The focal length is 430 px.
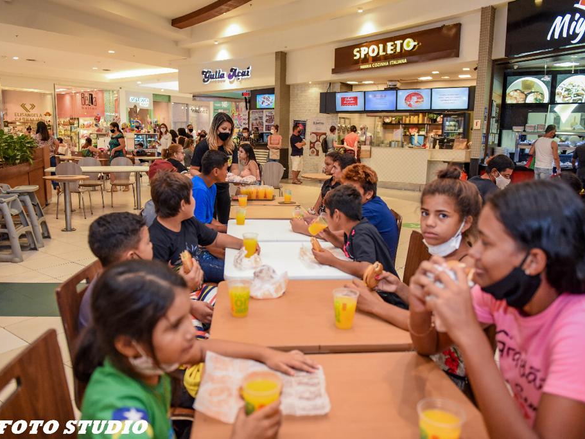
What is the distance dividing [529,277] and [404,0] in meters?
9.65

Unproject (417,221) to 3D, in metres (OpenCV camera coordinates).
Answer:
(2.20, 0.03, 7.62)

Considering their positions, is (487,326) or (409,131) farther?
(409,131)

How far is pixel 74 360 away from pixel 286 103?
12481 mm

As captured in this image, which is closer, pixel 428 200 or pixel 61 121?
pixel 428 200

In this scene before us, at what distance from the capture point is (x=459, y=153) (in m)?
10.3

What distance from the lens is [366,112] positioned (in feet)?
38.3

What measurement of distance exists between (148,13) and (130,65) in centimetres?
522

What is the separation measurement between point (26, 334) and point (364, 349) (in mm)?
2901

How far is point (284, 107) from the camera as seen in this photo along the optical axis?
1294 centimetres

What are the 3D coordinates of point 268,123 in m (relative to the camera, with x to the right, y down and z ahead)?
(-0.81, -3.17, 14.18)

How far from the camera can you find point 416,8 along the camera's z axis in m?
9.03

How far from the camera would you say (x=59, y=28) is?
1014 cm

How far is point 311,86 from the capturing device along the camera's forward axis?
1268cm

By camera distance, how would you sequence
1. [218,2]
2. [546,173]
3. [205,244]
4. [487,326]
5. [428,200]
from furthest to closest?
[218,2]
[546,173]
[205,244]
[428,200]
[487,326]

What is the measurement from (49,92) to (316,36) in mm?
13099

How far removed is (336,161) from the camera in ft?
15.2

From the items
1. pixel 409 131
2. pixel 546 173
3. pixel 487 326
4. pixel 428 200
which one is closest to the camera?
pixel 487 326

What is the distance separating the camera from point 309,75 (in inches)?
476

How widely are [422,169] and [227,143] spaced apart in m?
7.05

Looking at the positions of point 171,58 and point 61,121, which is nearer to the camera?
point 171,58

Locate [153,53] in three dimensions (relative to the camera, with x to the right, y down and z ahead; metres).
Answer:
(-4.32, -5.15, 13.33)

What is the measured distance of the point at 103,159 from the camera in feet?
41.8
